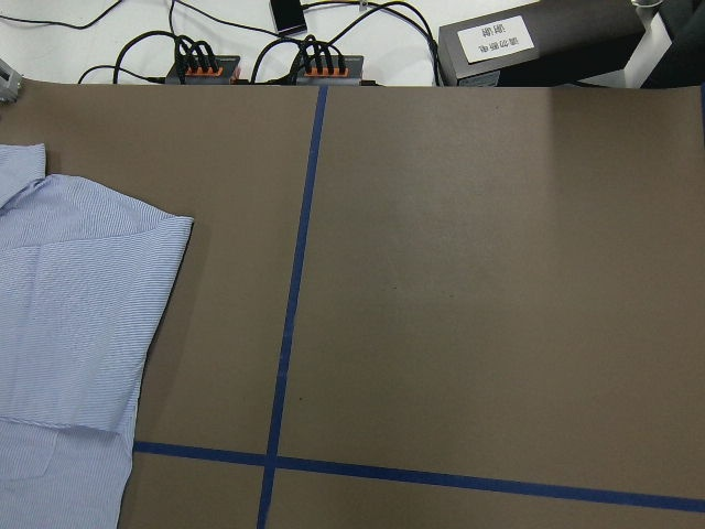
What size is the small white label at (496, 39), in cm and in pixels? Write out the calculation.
Physical size ~ 7.9 cm
Endpoints: (464, 48), (527, 31)
Apparent size = sqrt((527 - 464)**2 + (48 - 31)**2) = 65 px
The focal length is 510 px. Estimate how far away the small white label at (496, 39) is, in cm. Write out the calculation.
Depth = focal length * physical size / apparent size = 510 * 7.9 / 65 = 62.0 cm
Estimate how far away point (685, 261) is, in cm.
47.6
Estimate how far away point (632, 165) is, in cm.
51.0
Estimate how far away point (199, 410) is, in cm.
48.4
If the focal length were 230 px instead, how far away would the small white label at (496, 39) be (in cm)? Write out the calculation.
Depth = focal length * physical size / apparent size = 230 * 7.9 / 65 = 28.0 cm
